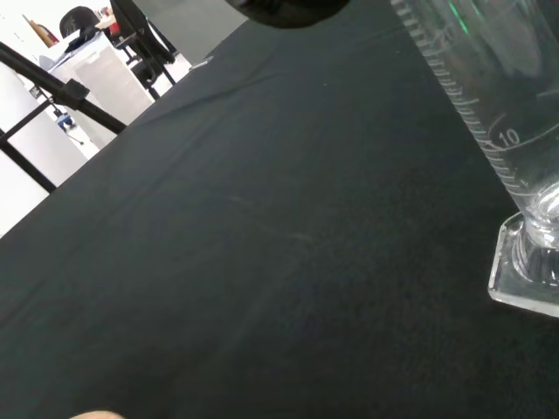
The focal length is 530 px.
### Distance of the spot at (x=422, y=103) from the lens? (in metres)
0.329

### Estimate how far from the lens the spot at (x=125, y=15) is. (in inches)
125.5

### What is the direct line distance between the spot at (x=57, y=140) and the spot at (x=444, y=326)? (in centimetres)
256.4

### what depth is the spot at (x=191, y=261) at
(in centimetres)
32.4

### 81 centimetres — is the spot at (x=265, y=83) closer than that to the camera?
Yep

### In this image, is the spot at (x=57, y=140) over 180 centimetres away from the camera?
Yep

